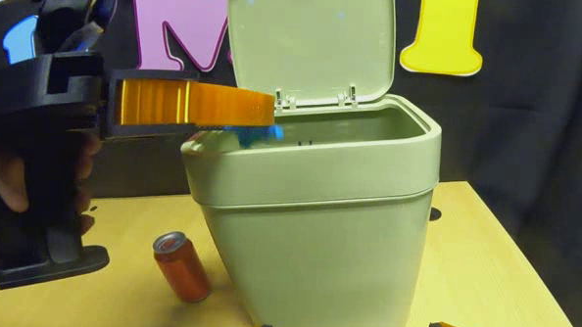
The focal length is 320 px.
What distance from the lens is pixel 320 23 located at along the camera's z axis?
332 mm

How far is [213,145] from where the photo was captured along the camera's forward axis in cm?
27.4

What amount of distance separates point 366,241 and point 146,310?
402 mm

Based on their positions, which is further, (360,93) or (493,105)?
(493,105)

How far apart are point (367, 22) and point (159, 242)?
42.6 centimetres

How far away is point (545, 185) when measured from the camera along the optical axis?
56.6 cm

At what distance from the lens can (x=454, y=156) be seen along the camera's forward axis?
24.28 inches

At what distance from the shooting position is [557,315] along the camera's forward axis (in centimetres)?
26.3

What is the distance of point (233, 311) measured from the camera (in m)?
0.407

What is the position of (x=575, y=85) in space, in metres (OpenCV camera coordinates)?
(0.574, -0.216, 0.437)

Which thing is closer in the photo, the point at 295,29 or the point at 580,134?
the point at 295,29

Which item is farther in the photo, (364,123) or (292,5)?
(364,123)

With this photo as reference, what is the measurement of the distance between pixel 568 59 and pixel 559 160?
26.6cm

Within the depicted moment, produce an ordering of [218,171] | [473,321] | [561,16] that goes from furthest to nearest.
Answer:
[561,16] → [473,321] → [218,171]

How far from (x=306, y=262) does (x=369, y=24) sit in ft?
0.973

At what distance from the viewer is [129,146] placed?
68.8 cm

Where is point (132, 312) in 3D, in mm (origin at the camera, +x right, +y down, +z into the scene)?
(-272, 258, 410)

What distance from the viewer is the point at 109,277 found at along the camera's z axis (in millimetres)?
503

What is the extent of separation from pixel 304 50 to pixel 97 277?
1.922 feet

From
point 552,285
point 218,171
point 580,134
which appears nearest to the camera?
point 218,171

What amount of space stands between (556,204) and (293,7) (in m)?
0.708

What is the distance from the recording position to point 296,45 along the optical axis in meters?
0.350

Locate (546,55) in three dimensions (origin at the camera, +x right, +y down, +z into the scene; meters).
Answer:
(0.477, -0.267, 0.431)
